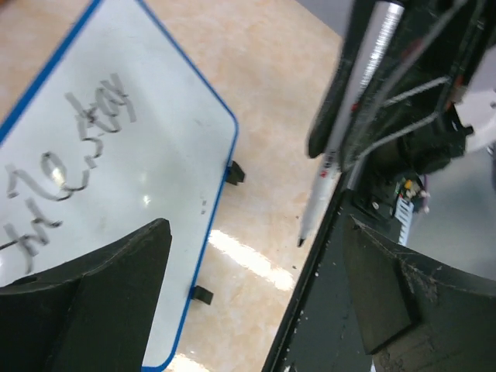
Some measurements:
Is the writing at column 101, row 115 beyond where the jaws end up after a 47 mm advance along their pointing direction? Yes.
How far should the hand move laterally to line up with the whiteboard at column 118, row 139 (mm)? 110 left
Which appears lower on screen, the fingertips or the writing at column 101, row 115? The fingertips.
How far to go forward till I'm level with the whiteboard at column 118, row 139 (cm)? 10
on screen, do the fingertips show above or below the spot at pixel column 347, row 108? Below.
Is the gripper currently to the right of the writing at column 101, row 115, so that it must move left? Yes.
